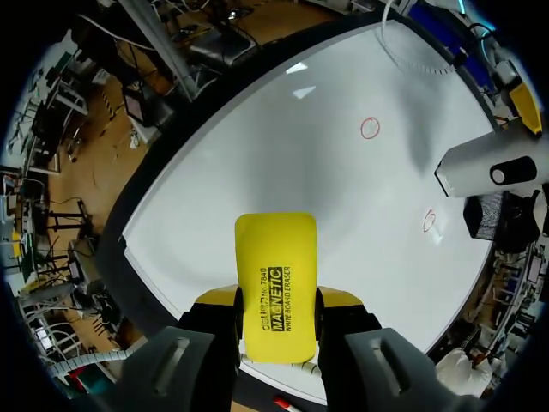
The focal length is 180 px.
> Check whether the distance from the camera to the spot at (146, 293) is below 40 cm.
yes
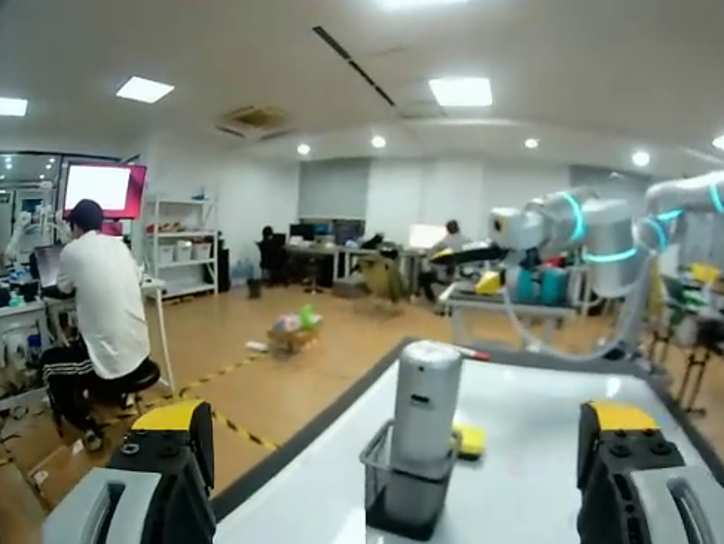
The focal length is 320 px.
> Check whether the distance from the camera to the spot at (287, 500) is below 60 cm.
yes
